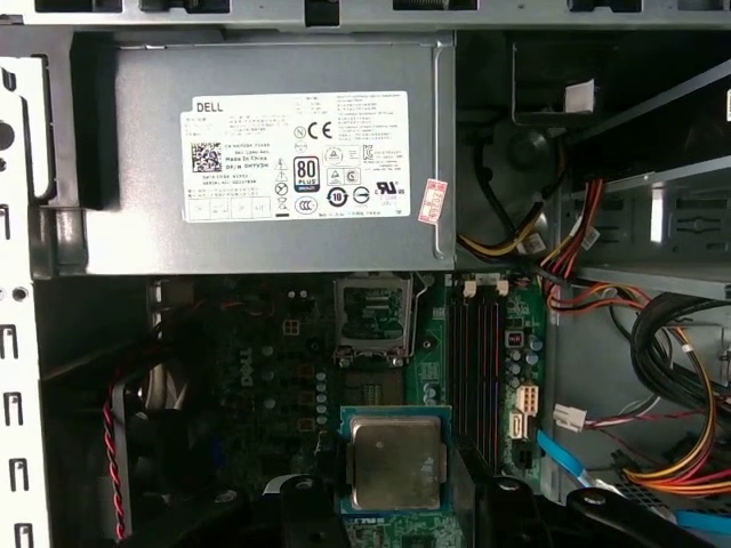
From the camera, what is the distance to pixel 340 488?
14.3cm

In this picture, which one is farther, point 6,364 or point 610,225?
point 610,225

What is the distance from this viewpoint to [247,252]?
0.514ft

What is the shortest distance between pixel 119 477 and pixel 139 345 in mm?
79

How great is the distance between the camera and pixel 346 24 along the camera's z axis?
0.14 meters

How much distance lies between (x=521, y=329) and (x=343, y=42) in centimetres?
22.0

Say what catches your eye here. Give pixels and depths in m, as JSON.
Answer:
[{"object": "cpu", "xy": [395, 461], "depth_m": 0.151}, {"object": "grey power supply", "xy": [264, 160], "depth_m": 0.154}, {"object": "green motherboard", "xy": [275, 353], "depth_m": 0.300}]

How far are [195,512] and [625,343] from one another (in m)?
0.32

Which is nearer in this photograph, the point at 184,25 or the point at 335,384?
the point at 184,25

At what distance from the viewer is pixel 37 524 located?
0.15 m

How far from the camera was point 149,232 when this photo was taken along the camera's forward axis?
6.11 inches

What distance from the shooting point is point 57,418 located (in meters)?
0.16

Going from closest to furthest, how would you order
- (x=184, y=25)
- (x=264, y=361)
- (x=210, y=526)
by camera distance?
1. (x=210, y=526)
2. (x=184, y=25)
3. (x=264, y=361)

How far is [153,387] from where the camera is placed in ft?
0.70

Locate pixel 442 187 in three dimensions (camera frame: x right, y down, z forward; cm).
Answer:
(2.7, -3.2, 15.6)

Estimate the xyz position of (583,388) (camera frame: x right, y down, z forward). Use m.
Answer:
(0.156, 0.078, 0.323)

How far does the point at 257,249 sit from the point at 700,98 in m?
0.19

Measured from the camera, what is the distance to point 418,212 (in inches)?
6.17
